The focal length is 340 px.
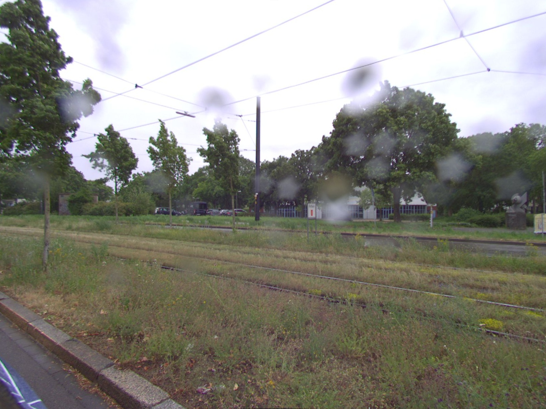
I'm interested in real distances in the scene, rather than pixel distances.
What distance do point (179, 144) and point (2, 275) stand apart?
49.4ft

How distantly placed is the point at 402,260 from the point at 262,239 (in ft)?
20.0

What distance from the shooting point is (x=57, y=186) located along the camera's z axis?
50740 mm

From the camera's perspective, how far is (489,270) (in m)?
8.19

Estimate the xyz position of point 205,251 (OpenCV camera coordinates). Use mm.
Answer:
(-2263, 1531, 11501)

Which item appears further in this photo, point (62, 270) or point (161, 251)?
point (161, 251)

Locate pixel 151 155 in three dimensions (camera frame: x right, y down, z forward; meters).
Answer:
(-7.55, -2.95, 21.13)

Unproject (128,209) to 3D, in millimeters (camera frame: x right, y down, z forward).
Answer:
(-18847, 671, 44547)

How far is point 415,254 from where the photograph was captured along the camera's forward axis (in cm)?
1006

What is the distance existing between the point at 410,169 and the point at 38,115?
2636 centimetres

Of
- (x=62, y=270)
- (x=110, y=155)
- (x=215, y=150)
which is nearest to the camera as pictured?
(x=62, y=270)

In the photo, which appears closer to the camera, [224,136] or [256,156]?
[224,136]

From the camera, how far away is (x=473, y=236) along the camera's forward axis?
15.5 metres

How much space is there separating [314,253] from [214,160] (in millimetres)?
8146

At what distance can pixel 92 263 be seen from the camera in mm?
8357

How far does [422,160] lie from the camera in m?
26.6

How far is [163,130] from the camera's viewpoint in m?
20.7

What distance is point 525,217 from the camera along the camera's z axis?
98.2ft

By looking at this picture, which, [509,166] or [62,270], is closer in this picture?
[62,270]

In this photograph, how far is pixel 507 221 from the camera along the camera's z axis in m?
31.1

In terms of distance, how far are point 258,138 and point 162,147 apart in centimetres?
1137

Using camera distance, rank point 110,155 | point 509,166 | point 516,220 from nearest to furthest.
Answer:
1. point 110,155
2. point 516,220
3. point 509,166

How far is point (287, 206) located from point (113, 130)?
110 feet
